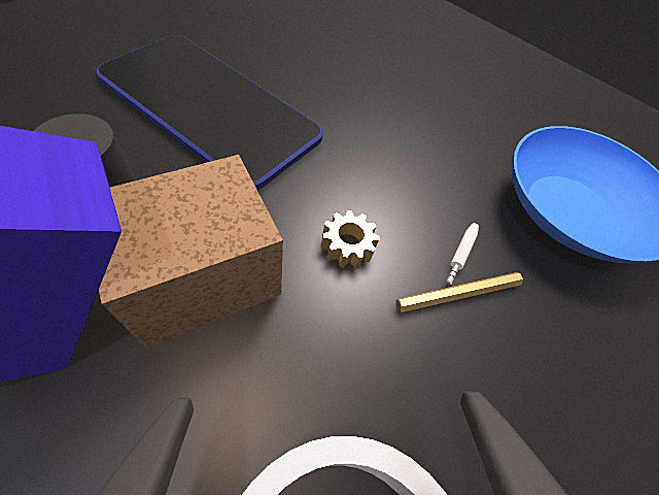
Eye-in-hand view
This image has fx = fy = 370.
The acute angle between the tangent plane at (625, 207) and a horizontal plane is 37 degrees.
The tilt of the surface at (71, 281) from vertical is 0 degrees.
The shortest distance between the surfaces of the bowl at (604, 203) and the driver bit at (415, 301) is 30 millimetres.
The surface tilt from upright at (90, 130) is 90 degrees.
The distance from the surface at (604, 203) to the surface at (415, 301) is 174 millimetres.
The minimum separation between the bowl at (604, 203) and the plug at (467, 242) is 29 millimetres.
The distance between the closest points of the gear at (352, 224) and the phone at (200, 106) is 50 millimetres.
